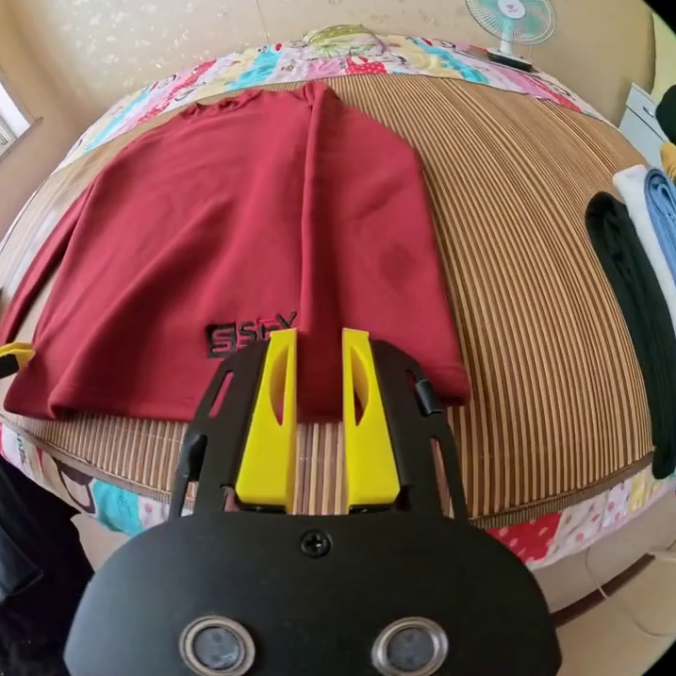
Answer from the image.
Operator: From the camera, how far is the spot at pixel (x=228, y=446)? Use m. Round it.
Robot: 0.07 m
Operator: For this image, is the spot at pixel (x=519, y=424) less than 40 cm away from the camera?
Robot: yes
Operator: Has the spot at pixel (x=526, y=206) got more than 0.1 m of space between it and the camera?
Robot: yes
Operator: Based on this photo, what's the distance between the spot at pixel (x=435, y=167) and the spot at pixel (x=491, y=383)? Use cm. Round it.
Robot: 26 cm
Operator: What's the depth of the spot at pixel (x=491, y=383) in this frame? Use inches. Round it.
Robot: 7 in
